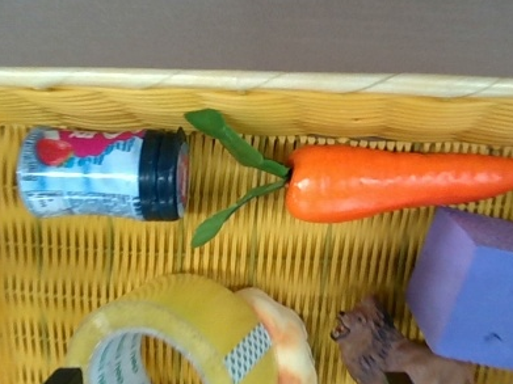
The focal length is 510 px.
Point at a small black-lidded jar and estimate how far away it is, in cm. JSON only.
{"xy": [105, 174], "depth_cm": 24.9}
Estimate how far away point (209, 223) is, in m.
0.271
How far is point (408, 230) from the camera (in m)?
0.304
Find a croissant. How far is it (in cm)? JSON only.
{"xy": [286, 370], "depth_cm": 29.6}
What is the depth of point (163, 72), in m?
0.220
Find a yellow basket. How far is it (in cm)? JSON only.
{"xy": [243, 84], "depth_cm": 22.0}
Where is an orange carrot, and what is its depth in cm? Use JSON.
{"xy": [413, 182], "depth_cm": 26.4}
